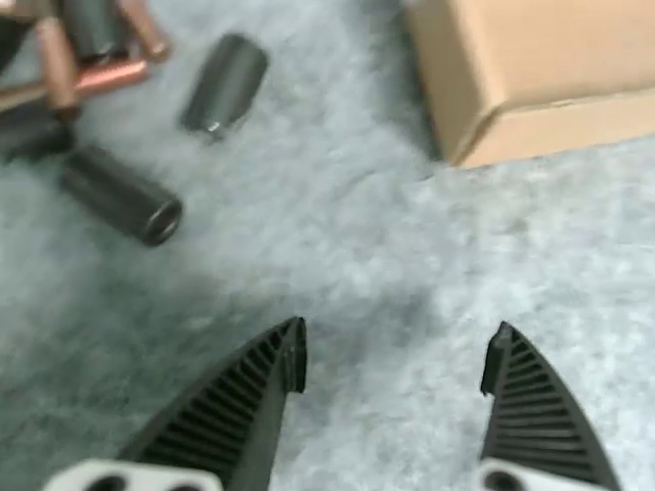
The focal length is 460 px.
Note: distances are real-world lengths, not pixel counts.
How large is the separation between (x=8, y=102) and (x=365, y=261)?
12.1 centimetres

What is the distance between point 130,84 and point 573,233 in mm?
156

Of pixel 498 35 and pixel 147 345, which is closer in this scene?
pixel 147 345

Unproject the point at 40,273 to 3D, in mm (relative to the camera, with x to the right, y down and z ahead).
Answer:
(-91, 8, 141)

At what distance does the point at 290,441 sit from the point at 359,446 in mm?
20

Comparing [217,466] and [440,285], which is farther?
[440,285]

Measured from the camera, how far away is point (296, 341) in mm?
116

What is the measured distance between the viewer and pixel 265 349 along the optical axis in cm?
11.0

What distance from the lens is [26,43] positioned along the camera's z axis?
0.160 metres

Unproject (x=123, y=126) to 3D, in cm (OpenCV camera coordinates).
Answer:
(-7.2, -4.0, 15.4)

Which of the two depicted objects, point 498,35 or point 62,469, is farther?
point 498,35

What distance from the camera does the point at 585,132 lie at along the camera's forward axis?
14.4 centimetres

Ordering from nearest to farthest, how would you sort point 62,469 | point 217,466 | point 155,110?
1. point 217,466
2. point 62,469
3. point 155,110

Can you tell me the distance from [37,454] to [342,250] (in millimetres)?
105

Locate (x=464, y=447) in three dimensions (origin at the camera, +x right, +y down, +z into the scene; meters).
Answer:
(0.036, 0.059, 0.135)

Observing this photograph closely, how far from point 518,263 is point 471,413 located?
49 mm

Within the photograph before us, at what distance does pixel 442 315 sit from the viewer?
0.473ft

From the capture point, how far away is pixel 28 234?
0.144 meters

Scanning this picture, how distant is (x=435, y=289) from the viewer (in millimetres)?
146

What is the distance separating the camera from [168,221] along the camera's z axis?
0.458ft

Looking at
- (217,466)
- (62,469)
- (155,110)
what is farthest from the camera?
(155,110)

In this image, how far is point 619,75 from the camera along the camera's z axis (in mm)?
167

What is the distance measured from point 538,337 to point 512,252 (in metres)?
0.028
